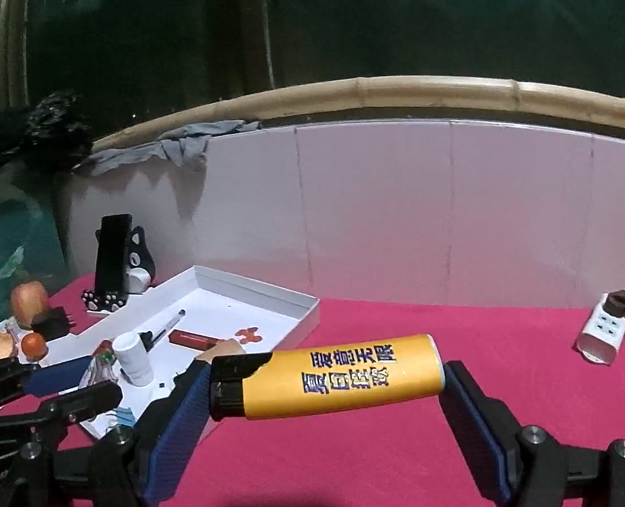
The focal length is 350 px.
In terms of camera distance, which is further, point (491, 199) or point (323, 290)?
point (323, 290)

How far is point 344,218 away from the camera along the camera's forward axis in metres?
0.457

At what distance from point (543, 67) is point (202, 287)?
28.53 inches

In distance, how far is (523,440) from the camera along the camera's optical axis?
0.199 ft

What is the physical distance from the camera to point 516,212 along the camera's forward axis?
1.243 feet

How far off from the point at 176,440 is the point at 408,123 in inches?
15.86

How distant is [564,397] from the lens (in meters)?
0.260

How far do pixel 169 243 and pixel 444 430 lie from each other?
1.668 ft

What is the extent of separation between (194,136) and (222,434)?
403 millimetres

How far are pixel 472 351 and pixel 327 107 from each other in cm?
36.0

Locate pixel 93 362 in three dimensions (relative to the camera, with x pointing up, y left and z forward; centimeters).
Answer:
(-7.0, 14.7, 18.9)

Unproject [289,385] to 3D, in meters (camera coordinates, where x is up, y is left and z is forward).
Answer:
(-0.041, 0.007, 0.102)

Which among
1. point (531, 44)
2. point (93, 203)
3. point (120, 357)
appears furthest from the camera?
point (93, 203)

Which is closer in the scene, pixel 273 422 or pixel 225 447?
pixel 225 447

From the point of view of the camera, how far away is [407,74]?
1.749ft

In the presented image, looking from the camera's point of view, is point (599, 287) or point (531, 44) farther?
point (531, 44)

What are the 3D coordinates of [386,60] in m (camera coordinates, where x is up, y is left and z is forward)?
(0.343, -0.126, 0.536)

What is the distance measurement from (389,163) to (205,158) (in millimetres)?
264

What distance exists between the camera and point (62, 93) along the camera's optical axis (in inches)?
20.00

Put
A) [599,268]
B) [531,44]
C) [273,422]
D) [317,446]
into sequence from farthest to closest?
[531,44] > [599,268] > [273,422] > [317,446]

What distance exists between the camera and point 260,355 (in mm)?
111

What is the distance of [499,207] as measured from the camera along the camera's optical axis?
0.385m

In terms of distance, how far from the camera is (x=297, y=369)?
106 mm
